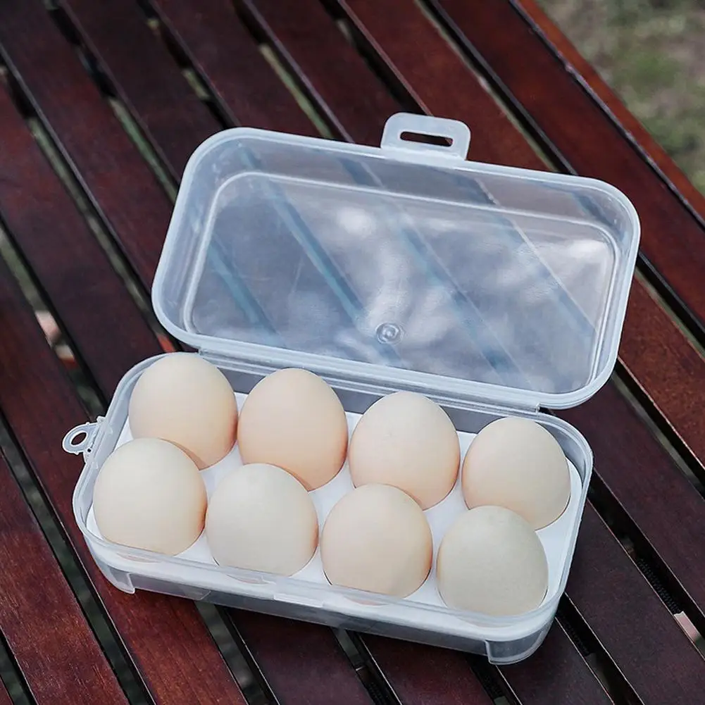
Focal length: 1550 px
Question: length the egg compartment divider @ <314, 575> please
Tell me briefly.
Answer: Probably 0.182 m.

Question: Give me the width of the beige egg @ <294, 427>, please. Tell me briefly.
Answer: About 0.044 m across.

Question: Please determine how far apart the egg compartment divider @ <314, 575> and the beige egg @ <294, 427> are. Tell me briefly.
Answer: Approximately 0.058 m.

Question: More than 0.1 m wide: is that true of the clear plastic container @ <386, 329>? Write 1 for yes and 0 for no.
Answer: 1

